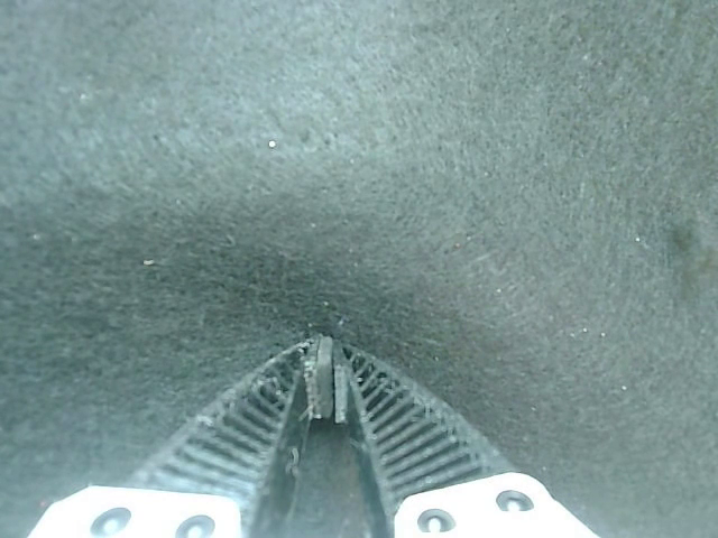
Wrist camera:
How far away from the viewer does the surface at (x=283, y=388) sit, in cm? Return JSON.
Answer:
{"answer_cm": 11.8}
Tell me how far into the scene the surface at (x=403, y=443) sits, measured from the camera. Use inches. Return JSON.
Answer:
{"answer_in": 4.0}
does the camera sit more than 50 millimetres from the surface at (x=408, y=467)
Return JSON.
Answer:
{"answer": true}
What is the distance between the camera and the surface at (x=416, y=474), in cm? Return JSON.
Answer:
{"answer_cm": 9.6}
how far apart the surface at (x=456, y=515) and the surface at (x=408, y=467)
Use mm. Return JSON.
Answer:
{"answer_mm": 16}
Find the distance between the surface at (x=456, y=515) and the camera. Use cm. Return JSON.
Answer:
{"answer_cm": 8.3}
